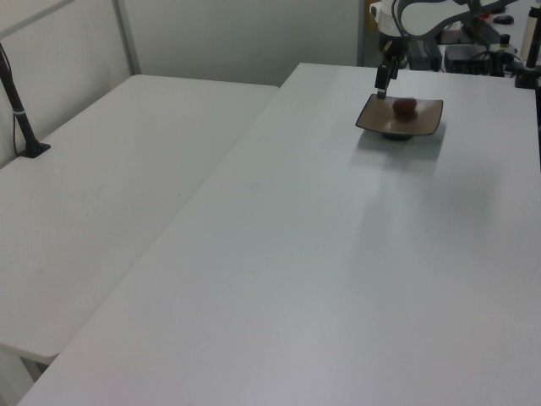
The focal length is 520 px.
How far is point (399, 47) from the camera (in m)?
1.207
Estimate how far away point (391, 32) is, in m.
1.175
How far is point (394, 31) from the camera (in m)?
1.171
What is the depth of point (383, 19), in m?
1.169
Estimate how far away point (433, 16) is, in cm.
100.6
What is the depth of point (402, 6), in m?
1.039
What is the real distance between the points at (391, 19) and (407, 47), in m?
0.093
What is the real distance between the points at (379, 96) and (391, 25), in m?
0.193
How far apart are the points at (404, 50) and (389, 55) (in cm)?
3.6
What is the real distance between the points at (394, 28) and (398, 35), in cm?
2.0
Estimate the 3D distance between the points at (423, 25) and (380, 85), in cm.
24.7
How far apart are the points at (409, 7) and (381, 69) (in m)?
0.218
